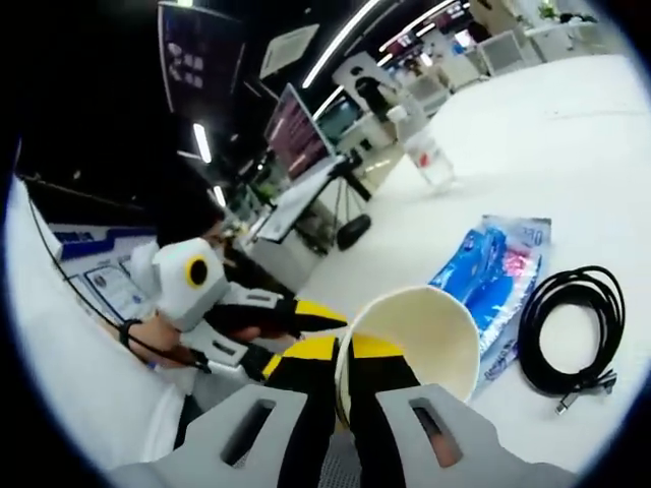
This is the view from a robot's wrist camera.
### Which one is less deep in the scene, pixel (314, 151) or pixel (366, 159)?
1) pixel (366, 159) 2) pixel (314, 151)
2

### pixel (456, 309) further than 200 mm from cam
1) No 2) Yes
1

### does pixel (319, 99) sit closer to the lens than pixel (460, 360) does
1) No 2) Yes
1

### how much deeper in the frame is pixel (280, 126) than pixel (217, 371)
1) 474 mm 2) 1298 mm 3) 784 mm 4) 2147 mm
1

